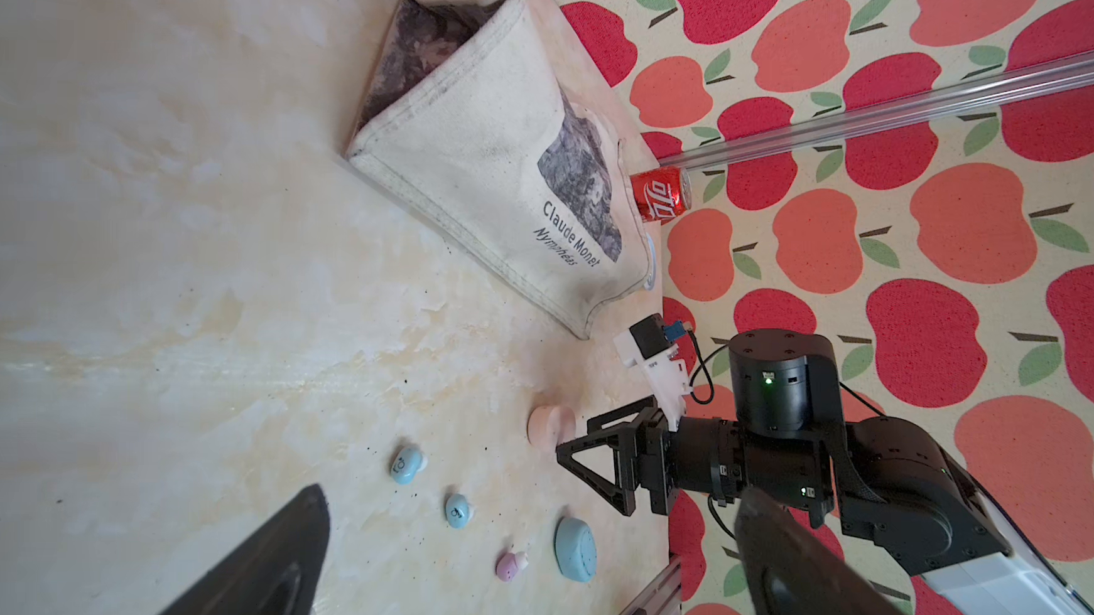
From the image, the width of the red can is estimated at 7.0 cm.
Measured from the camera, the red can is 55.0 cm away.
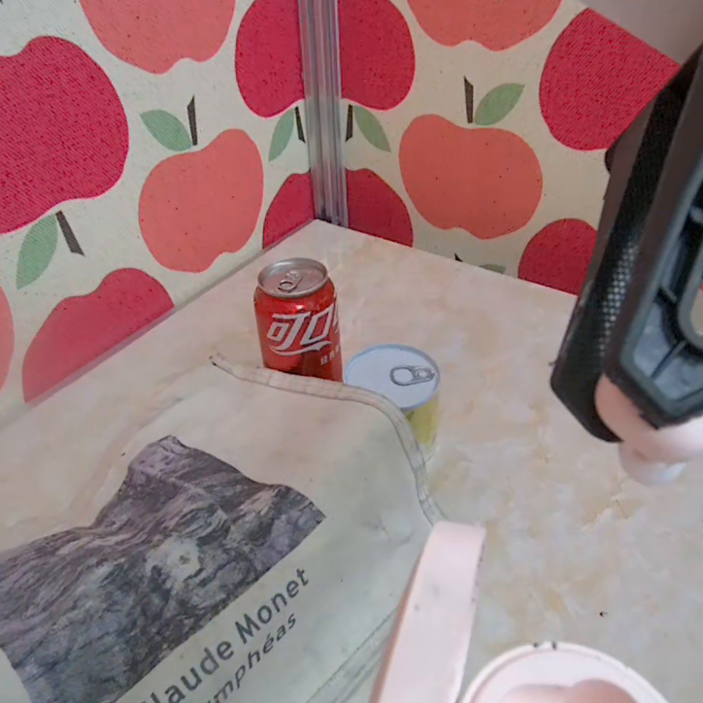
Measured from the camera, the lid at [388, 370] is 50.2 cm away.
